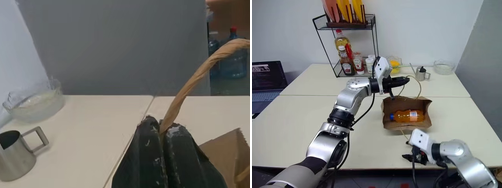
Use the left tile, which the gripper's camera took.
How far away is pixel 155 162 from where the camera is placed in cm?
6.4

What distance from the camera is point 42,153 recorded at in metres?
0.491

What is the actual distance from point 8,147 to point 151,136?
419mm

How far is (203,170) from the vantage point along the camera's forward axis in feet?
0.204

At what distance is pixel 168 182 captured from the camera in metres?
0.063

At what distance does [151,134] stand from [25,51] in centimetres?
77.6

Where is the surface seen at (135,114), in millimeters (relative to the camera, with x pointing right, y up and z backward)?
(27, -50, -547)

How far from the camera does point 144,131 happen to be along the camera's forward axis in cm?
7.8

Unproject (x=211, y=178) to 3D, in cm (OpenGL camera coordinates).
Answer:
(2.5, -2.4, -6.1)

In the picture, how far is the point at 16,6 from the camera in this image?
0.736 m

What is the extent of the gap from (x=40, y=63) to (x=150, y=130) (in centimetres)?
80.7

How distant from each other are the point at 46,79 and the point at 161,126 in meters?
0.814

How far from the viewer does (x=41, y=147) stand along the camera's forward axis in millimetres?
485

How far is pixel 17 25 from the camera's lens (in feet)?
2.414

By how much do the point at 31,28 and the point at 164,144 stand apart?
0.796m

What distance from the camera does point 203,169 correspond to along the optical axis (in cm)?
6.3

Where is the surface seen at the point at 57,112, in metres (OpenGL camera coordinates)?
(-0.194, -0.053, -0.659)
